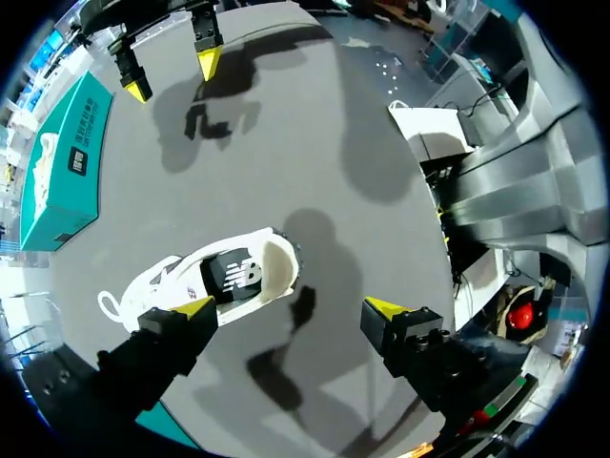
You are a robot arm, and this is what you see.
Looking through the camera, the shoe near <218, 281> is about 0.222 m away.
Looking at pixel <169, 295> and pixel <289, 342>, the one further back is pixel <289, 342>.
The photo places pixel <458, 211> at a depth of 0.488 m.
From the look of it, pixel <454, 131> is 0.573 m from the camera.
The straight-line distance between pixel <152, 192> and pixel <169, 295> is 0.195 m.
Measured point to point, pixel <458, 211> and the shoe near <218, 281> are 0.667 m apart.
